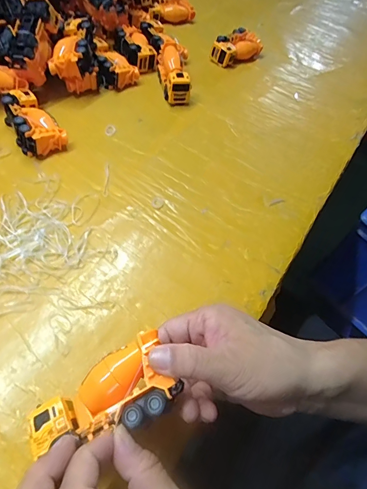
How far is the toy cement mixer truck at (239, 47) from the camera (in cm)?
66.0
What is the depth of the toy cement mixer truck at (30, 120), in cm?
46.3
